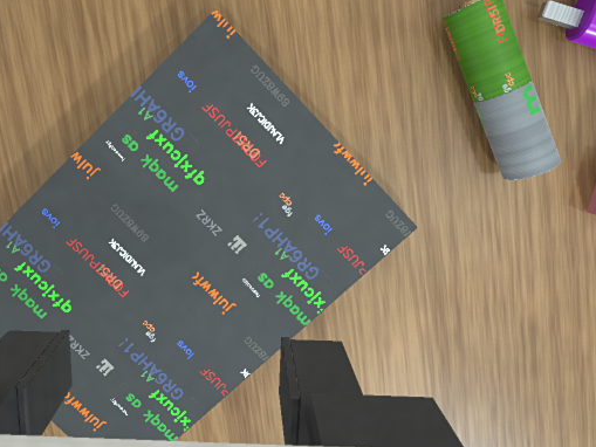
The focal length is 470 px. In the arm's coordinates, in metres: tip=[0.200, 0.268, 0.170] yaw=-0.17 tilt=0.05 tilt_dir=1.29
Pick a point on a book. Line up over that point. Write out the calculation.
Book: pixel (179, 243)
Going straight down, the gripper lands at: (201, 266)
Offset right in the picture ≈ -0.010 m
Offset up in the picture ≈ 0.009 m
Picture right, in the arm's axes = (cos(yaw), sin(yaw)) = (cos(-0.17), sin(-0.17)) = (0.986, -0.169)
Picture up, in the arm's axes = (-sin(yaw), cos(yaw)) = (0.169, 0.986)
Move = offset right × picture right + offset up × picture up = -0.010 × (0.986, -0.169) + 0.009 × (0.169, 0.986) = (-0.008, 0.011) m
Target = tip + move = (0.200, 0.268) + (-0.008, 0.011) = (0.192, 0.279) m
Distance to move = √((-0.008)² + 0.011²) = 0.014 m
Lined up already (within 0.02 m)? 0.014 < 0.02, so yes
